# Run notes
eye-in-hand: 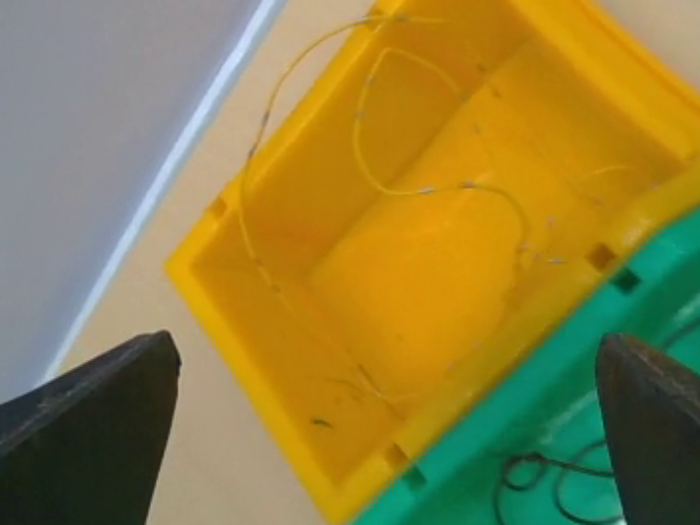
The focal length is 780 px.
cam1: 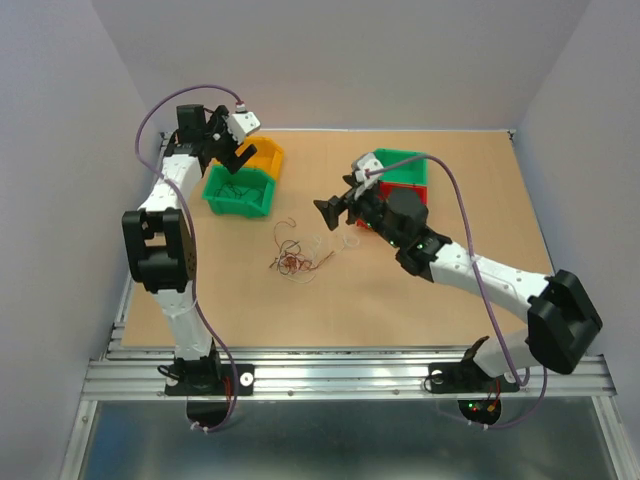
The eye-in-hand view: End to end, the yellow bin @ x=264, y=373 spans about 0.178 m.
